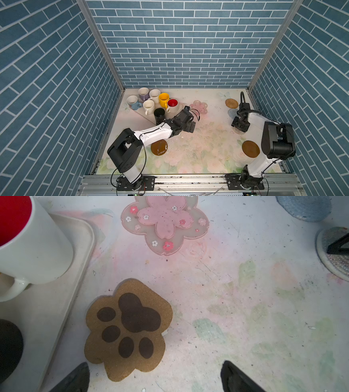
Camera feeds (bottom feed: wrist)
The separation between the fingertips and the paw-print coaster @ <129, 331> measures 100 mm.
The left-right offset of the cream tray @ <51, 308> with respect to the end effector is 146 mm to the left.
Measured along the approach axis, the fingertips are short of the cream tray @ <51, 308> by 93 mm.
